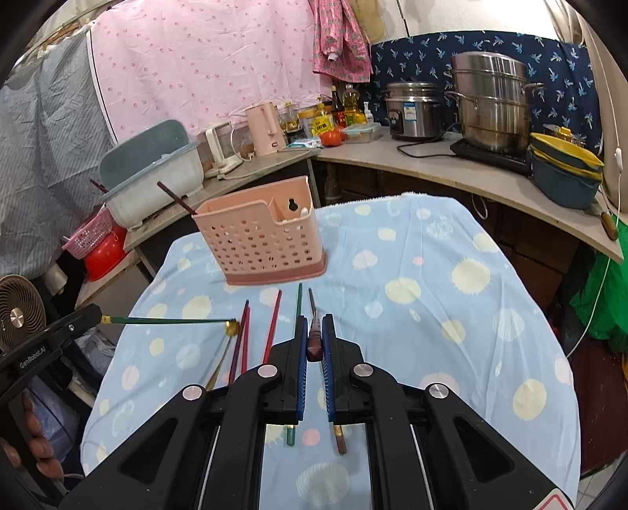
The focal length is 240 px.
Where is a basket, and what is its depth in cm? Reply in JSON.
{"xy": [260, 239], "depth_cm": 35.7}
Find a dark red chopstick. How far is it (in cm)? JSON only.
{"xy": [273, 321], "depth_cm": 33.6}
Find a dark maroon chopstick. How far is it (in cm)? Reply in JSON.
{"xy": [177, 199], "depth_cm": 32.5}
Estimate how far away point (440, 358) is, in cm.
23.2
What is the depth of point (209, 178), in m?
0.944
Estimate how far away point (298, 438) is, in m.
0.203
